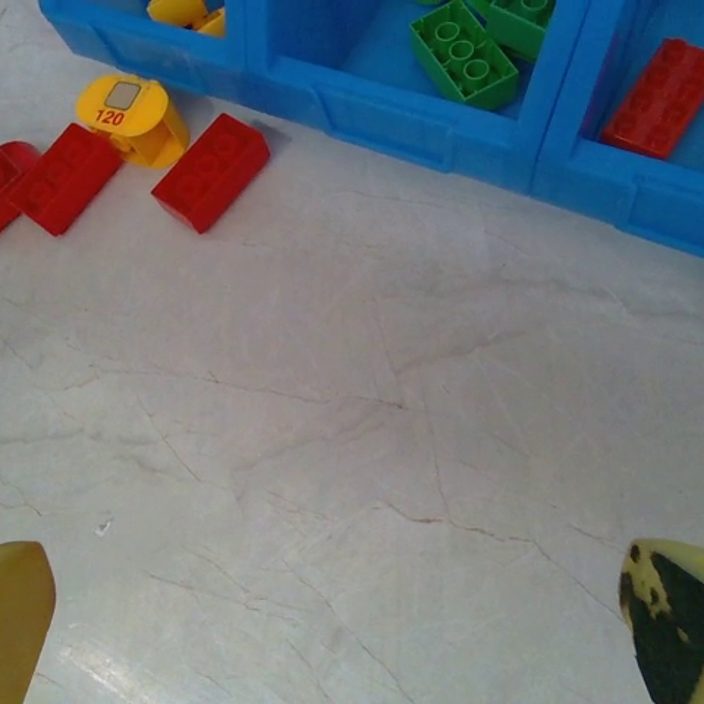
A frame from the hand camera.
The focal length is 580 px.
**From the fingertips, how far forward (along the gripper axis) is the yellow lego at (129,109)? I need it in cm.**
29.4

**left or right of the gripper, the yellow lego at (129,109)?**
left

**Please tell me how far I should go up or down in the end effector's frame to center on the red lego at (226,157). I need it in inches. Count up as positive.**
1.1

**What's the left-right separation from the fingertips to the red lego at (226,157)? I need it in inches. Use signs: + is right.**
-2.3

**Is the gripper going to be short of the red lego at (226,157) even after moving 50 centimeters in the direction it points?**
No

